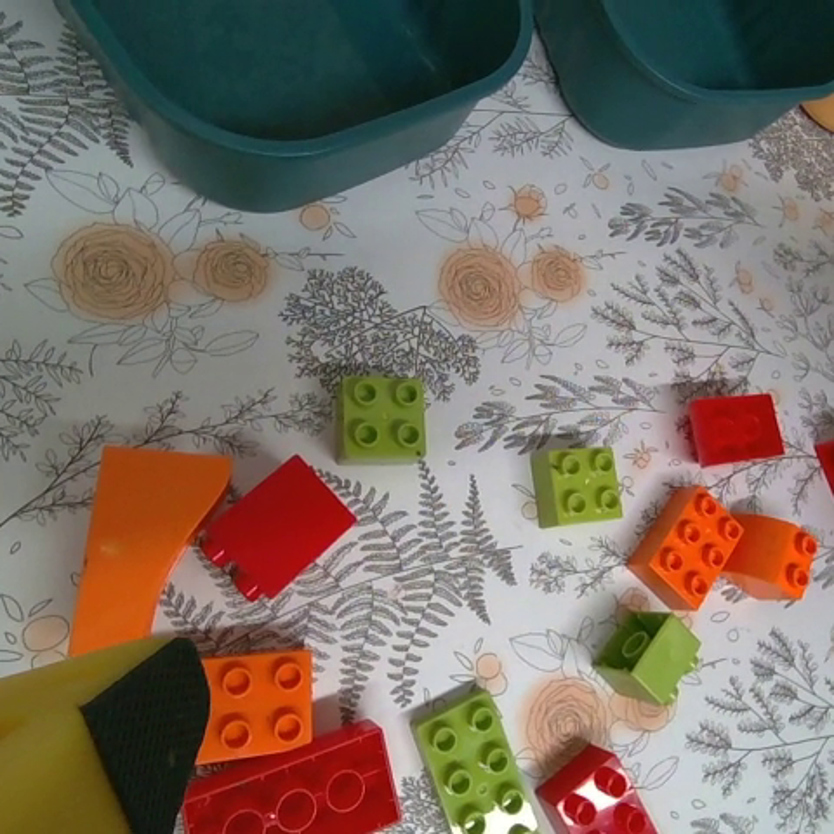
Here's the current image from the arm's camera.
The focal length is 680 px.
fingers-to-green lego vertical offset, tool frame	15.6cm down
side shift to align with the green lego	1.5cm left
